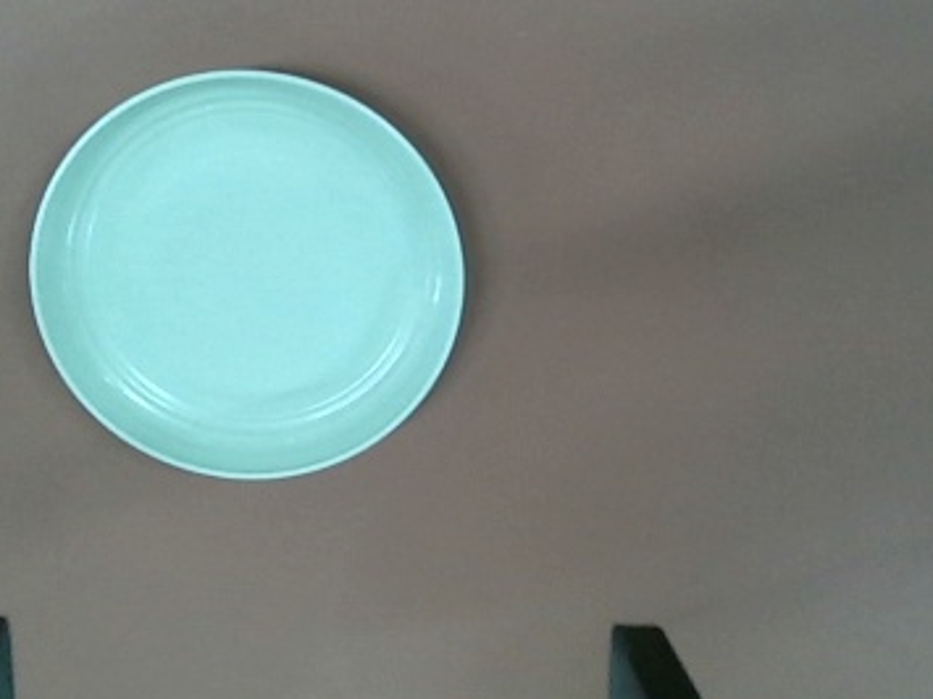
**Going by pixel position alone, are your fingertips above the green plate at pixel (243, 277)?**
No.

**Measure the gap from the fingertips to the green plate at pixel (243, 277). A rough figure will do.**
13 inches.

